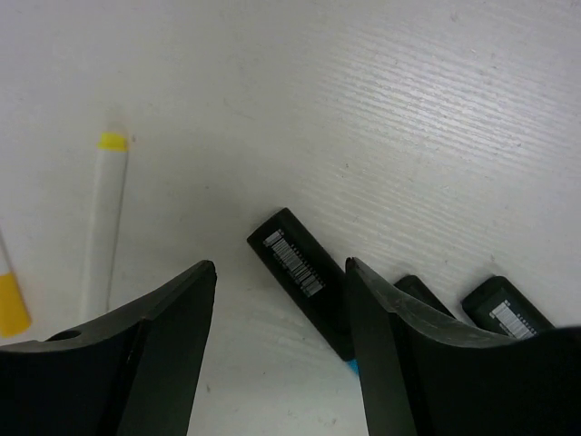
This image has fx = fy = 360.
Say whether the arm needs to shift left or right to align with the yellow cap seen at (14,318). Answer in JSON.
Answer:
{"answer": "left"}
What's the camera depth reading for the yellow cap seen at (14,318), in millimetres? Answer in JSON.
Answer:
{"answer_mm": 178}
